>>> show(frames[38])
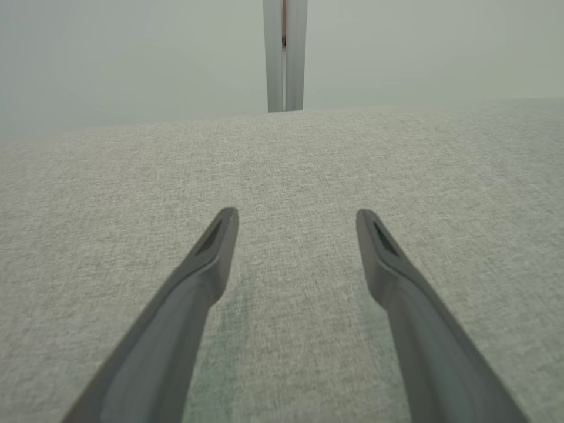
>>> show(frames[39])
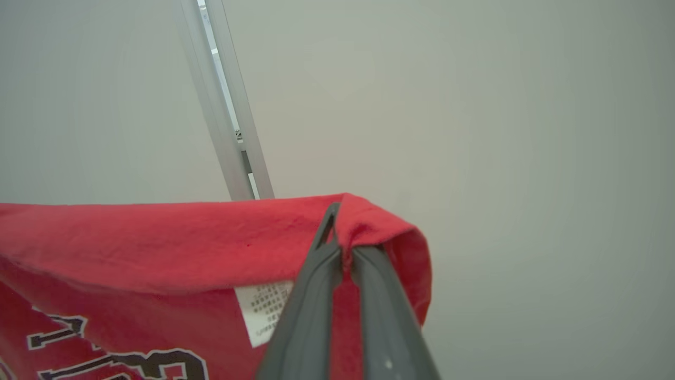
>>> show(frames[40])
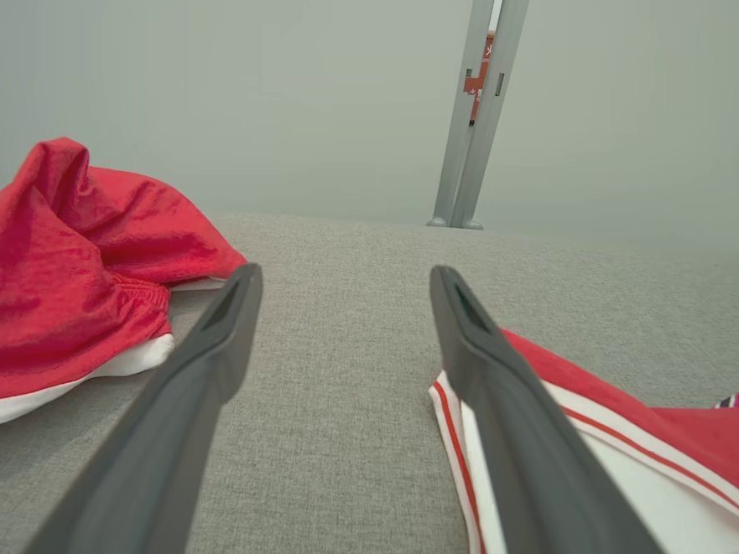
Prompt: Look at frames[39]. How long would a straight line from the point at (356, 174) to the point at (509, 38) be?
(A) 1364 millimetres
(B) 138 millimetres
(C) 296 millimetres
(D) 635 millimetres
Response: C

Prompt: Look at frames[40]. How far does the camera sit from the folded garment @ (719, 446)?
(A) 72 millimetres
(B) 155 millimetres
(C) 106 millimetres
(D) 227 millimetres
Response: D

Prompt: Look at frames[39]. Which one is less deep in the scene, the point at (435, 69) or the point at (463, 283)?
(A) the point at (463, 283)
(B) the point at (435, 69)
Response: B

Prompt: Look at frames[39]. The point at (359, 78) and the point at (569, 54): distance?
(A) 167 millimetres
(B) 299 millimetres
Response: B

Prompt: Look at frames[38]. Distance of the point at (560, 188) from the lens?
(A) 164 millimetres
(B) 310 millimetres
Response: A

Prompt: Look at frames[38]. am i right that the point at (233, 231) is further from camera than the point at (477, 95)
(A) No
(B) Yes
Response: A

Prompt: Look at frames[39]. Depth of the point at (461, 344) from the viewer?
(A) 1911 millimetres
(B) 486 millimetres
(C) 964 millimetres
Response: B

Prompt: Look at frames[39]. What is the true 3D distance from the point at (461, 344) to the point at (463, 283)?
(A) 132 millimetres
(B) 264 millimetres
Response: A

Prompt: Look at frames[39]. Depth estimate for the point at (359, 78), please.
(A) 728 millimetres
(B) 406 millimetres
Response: B

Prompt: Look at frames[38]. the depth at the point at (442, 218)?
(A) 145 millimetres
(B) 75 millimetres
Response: A

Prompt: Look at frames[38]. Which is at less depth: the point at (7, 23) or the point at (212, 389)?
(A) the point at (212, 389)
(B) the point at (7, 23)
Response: A

